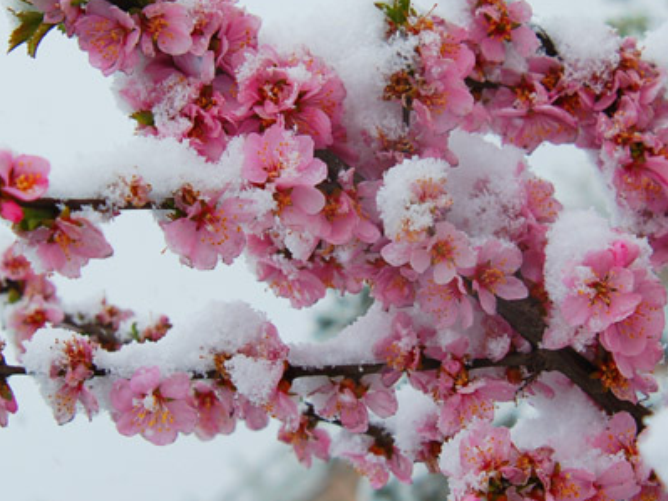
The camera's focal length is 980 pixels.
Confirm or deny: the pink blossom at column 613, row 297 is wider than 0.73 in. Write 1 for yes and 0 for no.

1

